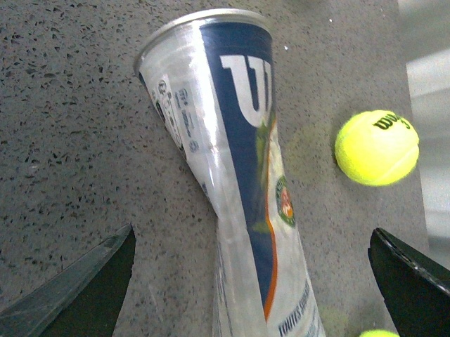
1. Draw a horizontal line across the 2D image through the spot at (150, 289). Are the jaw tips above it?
yes
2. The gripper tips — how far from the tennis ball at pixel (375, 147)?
17.1 centimeters
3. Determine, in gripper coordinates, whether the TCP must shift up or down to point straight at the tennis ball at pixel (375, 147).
down
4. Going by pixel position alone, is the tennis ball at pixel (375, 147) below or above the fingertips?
above
